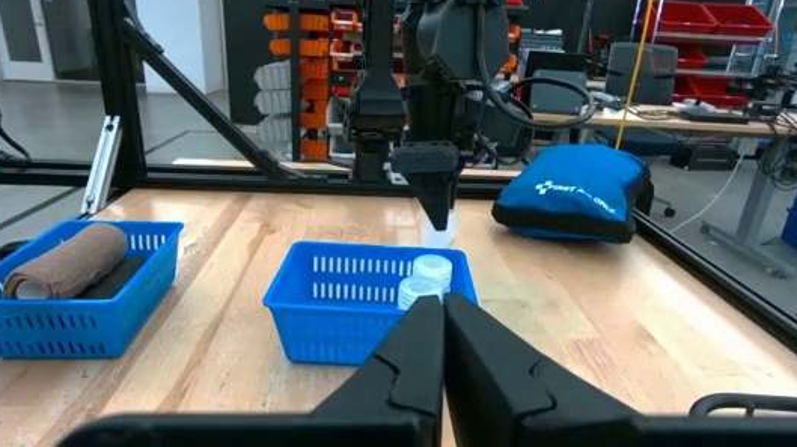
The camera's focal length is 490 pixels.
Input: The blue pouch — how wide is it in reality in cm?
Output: ~16.3 centimeters
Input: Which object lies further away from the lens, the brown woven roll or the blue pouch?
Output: the blue pouch
